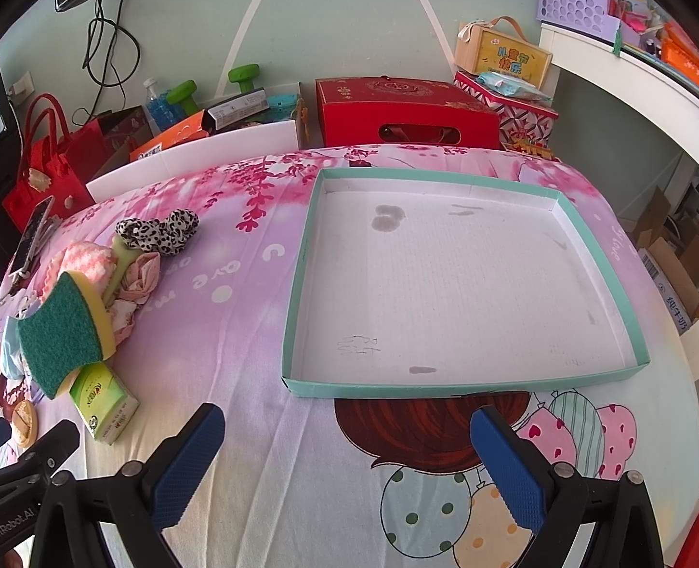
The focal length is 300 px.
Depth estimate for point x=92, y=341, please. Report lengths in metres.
Maybe 0.150 m.
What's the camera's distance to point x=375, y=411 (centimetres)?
Maybe 17.3 cm.
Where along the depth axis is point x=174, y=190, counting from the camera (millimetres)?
Roughly 353 mm from the viewpoint.
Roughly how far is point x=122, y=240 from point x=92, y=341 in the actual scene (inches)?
Straight line: 5.0 in.
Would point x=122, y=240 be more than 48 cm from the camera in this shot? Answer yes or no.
No.
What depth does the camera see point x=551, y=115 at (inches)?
Maybe 19.0 in.
